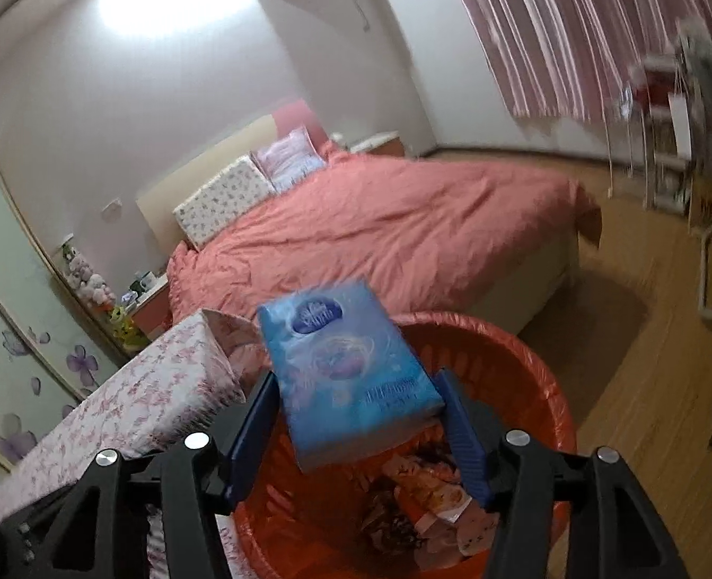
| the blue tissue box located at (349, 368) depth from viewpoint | 10.3 cm |
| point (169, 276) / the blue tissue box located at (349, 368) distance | 205.0 cm |
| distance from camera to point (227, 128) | 206.9 cm |
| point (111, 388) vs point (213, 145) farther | Point (213, 145) |
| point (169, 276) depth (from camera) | 179.5 cm |
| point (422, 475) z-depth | 33.6 cm |
